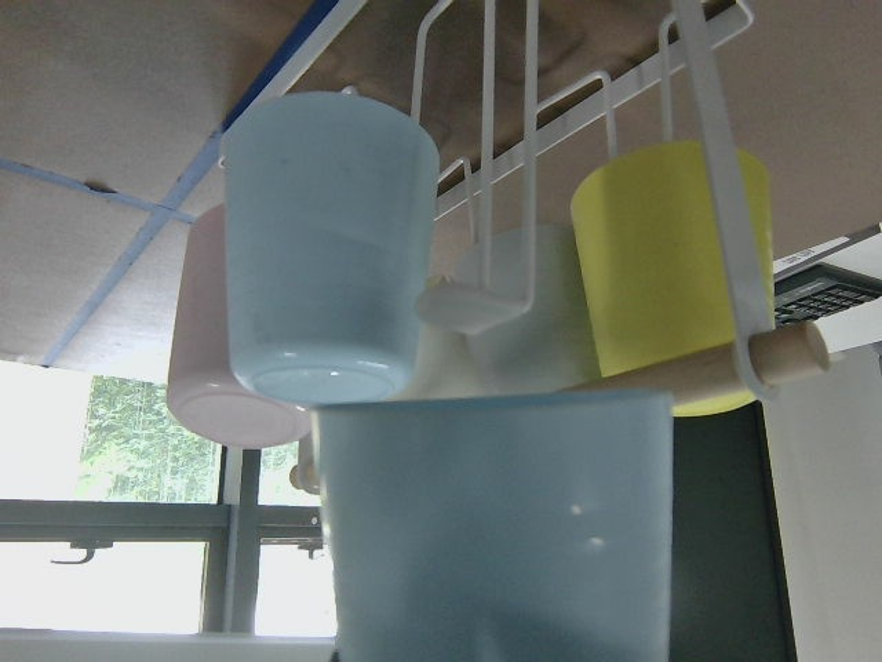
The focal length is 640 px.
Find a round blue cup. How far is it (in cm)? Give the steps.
Location: (332, 173)
Opposite edges: (227, 251), (429, 245)
Span in pixels = √((429 − 227)² + (251 − 245)²) = 202 px
Actual span ≈ 6.2 cm
Distance from the camera = focal length × actual span / span in pixels = 640 × 6.2 / 202 = 19.6 cm
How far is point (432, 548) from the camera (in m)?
0.116
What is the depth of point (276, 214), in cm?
18.5
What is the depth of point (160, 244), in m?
0.440
